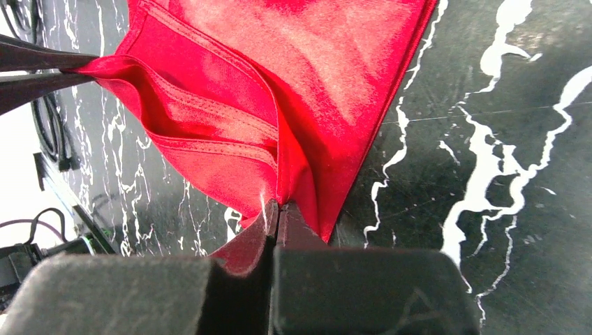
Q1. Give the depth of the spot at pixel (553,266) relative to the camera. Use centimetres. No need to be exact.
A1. The spot at pixel (553,266) sits about 11 centimetres away.

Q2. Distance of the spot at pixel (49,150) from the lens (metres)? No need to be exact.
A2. About 0.53 metres.

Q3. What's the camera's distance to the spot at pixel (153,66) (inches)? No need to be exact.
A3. The camera is 9 inches from the spot at pixel (153,66).

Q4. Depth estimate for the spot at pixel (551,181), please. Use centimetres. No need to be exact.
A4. It's roughly 10 centimetres from the lens.

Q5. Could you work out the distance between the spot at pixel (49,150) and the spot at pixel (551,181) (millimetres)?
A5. That's roughly 682 millimetres.

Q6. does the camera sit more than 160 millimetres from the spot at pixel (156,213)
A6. yes

